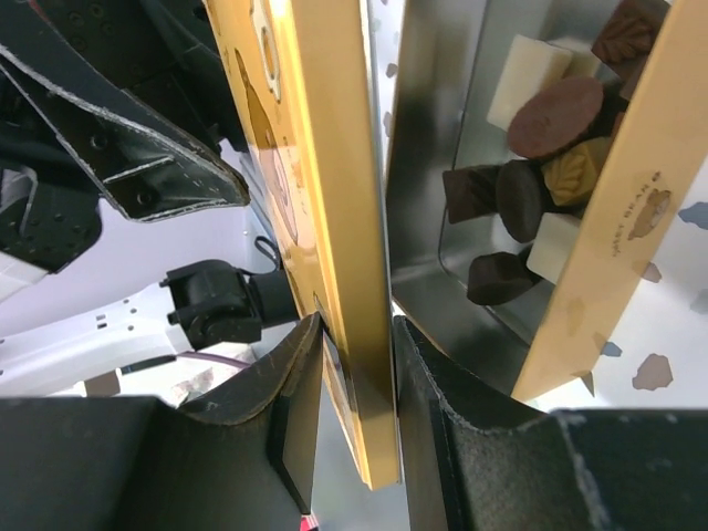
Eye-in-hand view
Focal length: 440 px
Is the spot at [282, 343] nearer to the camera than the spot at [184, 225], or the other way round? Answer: The spot at [282, 343]
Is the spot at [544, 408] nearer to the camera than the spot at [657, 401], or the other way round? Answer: The spot at [657, 401]
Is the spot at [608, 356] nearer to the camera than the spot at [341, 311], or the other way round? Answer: The spot at [341, 311]
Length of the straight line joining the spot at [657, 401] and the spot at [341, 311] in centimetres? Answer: 14.5 cm
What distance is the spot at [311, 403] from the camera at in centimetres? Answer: 10.7 cm
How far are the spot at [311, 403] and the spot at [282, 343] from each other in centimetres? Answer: 1.7 cm
